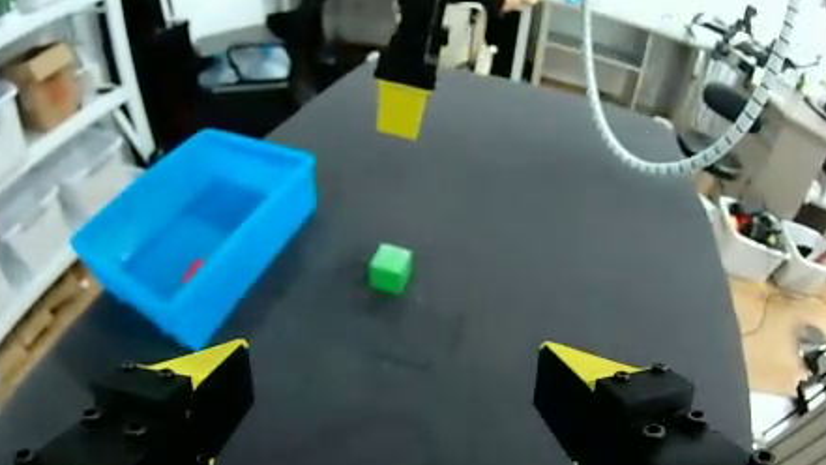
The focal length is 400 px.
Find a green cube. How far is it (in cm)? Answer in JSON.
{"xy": [390, 270], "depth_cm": 34.7}
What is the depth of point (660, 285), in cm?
36.9
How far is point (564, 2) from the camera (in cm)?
214.6
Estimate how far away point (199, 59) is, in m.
1.66
